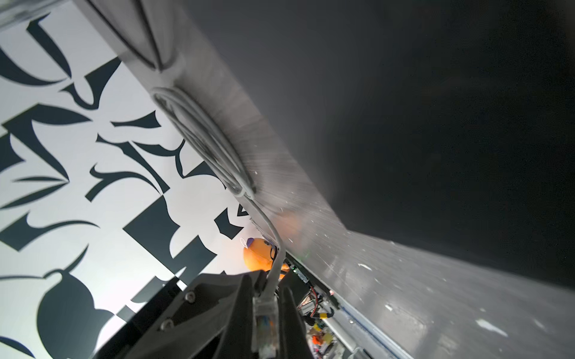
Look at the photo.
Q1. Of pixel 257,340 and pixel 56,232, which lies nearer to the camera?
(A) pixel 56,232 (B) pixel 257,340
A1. B

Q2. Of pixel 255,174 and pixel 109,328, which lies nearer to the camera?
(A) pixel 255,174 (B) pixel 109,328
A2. A

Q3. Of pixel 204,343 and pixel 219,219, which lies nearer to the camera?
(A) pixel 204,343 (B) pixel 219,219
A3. A

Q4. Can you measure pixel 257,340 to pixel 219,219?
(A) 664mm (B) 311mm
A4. A

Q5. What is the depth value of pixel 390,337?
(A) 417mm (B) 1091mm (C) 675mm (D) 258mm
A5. D

